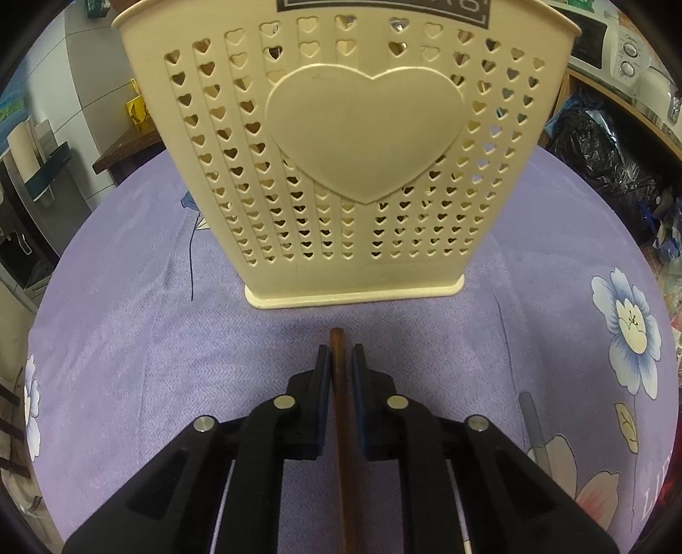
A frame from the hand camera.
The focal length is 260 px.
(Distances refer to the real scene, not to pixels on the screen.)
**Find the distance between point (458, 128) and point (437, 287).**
The distance of point (458, 128) from point (437, 287) is about 9.7 cm.

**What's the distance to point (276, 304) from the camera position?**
Point (276, 304) appears at a camera distance of 14.2 cm.

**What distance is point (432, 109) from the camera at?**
Judging by eye, point (432, 109) is 5.8 cm from the camera.

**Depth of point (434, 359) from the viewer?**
The scene depth at point (434, 359) is 12.6 cm.

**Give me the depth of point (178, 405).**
From the viewpoint of this photo, point (178, 405) is 11.0 cm away.

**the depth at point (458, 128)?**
Judging by eye, point (458, 128) is 6.3 cm from the camera.

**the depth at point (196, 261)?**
Seen from the camera, point (196, 261) lies at a depth of 16.3 cm.

